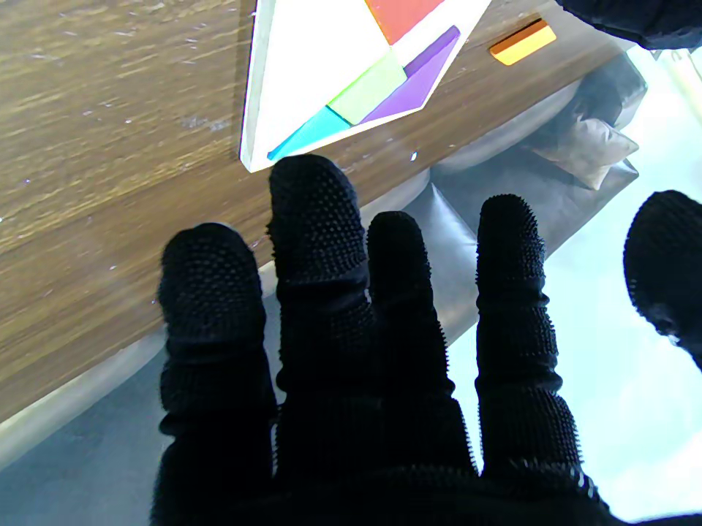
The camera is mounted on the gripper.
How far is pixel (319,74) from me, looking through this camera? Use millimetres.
214
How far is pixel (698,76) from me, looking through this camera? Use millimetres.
777
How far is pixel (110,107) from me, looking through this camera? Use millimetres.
173
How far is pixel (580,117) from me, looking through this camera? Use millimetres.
700
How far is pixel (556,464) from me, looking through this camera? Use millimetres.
90
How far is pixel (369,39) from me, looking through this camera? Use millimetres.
212
